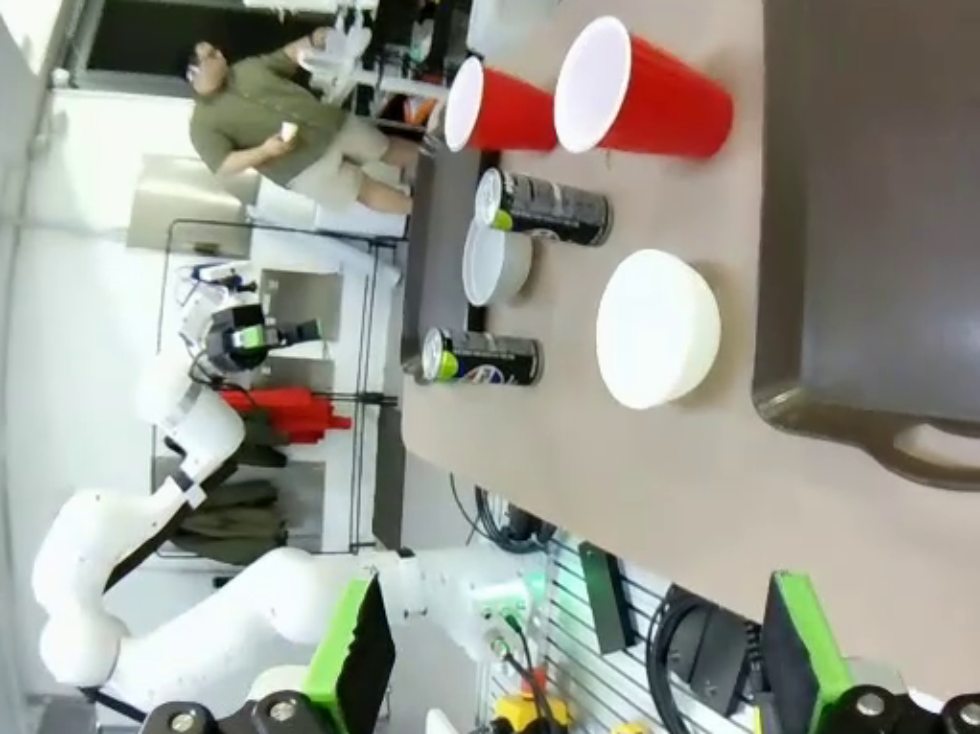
A grasp on the can at x=528, y=206 requires a jaw opening of about 4.8 centimetres.
The actual length of the can at x=528, y=206 is close to 12.3 centimetres.
When the small white bowl at x=493, y=255 and the can at x=528, y=206 are compared by distance to the camera, the closer is the can.
